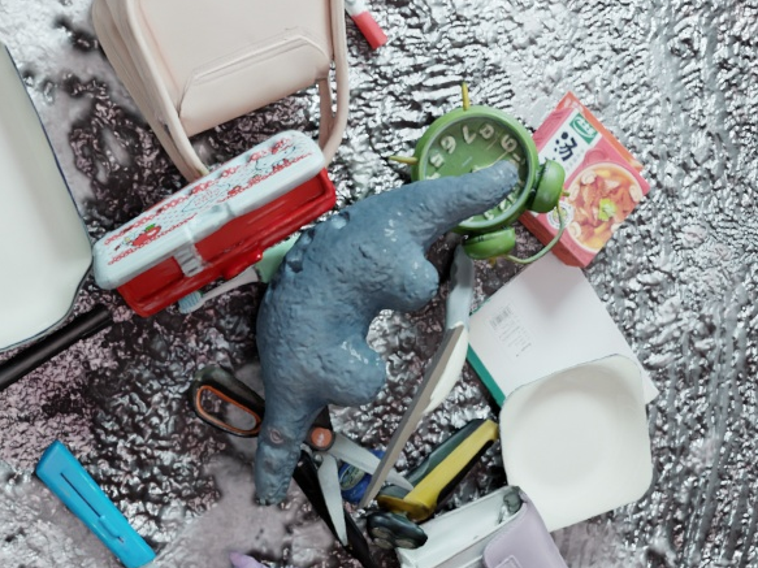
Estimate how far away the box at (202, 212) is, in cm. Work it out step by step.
Edges: (99, 287), (322, 152)
True size across the view: about 21.0 cm
Size in the image = sqrt((322 - 99)^2 + (287 - 152)^2) = 261 px
Focal length: about 1190 px
Depth = focal length * true size / size in the image = 1190 * 21.0 / 261 = 95.7 cm
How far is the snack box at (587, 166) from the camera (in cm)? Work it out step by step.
Edges: (612, 135), (530, 232)
True size across the view: about 12.1 cm
Size in the image = sqrt((612 - 530)^2 + (232 - 135)^2) = 127 px
Depth = focal length * true size / size in the image = 1190 * 12.1 / 127 = 113.4 cm
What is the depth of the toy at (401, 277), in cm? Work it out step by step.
Edges: (492, 163), (268, 504)
True size across the view: about 34.8 cm
Size in the image = sqrt((492 - 268)^2 + (504 - 163)^2) = 408 px
Depth = focal length * true size / size in the image = 1190 * 34.8 / 408 = 101.5 cm
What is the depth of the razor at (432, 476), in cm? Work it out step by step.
Edges: (473, 420), (381, 547)
True size across the view: about 15.2 cm
Size in the image = sqrt((473 - 381)^2 + (547 - 420)^2) = 157 px
Depth = focal length * true size / size in the image = 1190 * 15.2 / 157 = 115.2 cm
